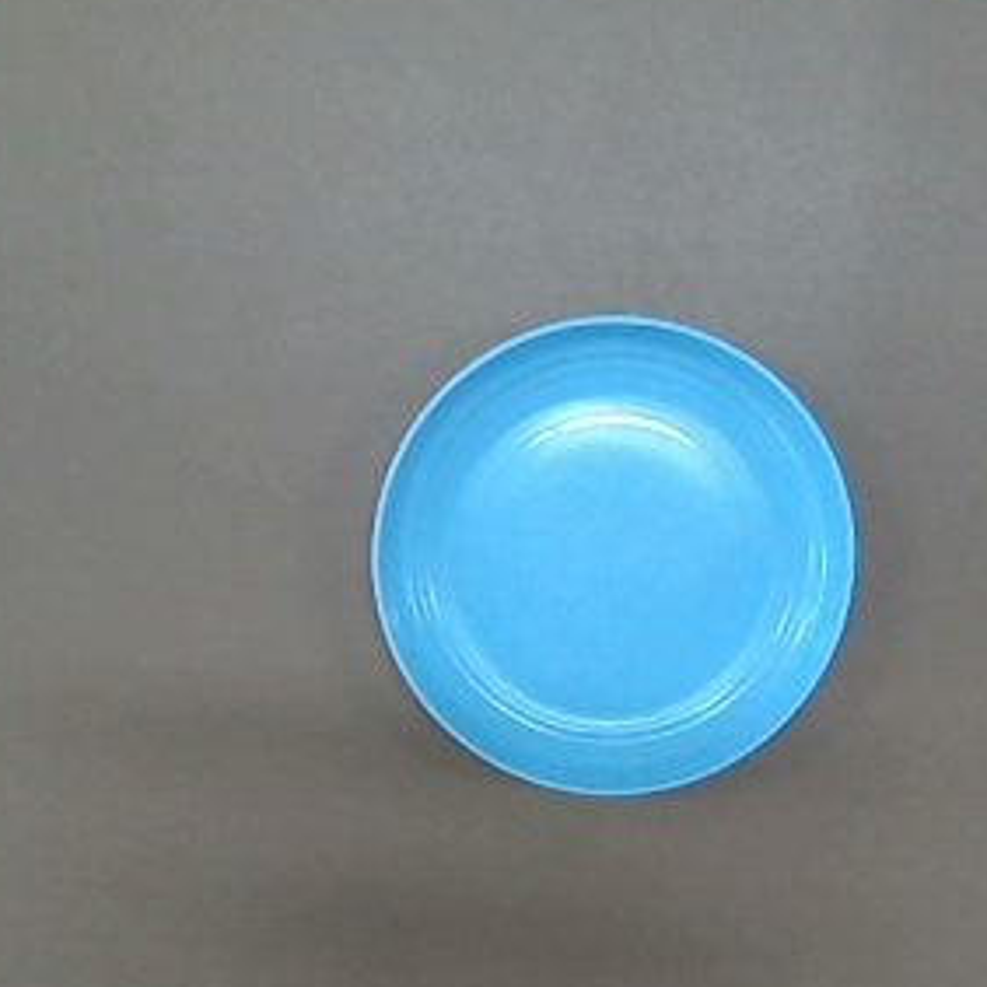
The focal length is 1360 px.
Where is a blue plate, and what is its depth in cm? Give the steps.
Pixel: (617, 516)
Opposite edges: (372, 554), (852, 554)
Span in pixels = 852 - 372 = 480 px
True span ≈ 19.6 cm
Depth = focal length × true span / span in pixels = 1360 × 19.6 / 480 = 55.5 cm
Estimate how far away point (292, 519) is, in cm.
57.8
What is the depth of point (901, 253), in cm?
55.5
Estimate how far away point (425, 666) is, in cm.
57.0
